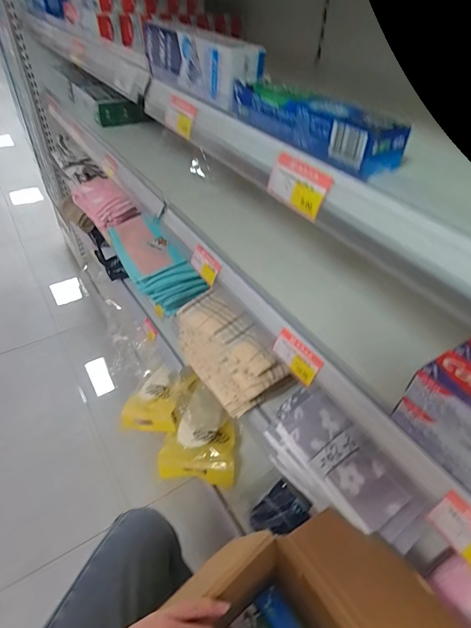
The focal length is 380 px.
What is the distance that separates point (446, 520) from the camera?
32.7 cm

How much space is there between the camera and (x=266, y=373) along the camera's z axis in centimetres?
56.0

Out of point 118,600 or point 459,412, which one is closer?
point 459,412

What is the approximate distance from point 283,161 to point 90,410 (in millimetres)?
1451

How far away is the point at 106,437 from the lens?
47.33 inches

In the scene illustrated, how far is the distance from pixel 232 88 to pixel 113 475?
1153mm

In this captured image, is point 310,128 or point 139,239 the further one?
point 139,239

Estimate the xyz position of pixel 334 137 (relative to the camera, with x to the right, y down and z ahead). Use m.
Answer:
(0.078, -0.139, 0.300)

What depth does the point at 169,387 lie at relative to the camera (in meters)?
1.069

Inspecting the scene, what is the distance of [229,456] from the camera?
100.0 centimetres

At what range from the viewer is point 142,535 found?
561mm

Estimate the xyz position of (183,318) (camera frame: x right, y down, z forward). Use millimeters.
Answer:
(-85, 7, 627)

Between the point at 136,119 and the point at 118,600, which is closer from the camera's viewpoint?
the point at 118,600

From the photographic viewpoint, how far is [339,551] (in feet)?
1.371

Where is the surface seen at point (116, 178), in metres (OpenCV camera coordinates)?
(-0.262, -0.297, 0.836)

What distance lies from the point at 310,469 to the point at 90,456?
978mm

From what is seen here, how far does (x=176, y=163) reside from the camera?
85.7 cm

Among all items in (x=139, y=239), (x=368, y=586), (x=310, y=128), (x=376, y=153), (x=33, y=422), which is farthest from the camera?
(x=33, y=422)

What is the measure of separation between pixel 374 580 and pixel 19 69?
142.5 cm

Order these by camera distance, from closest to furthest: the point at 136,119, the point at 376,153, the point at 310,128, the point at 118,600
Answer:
the point at 376,153
the point at 310,128
the point at 118,600
the point at 136,119

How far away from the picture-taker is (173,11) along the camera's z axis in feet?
2.230

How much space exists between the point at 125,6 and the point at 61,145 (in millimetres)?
718

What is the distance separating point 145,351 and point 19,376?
2.230 ft
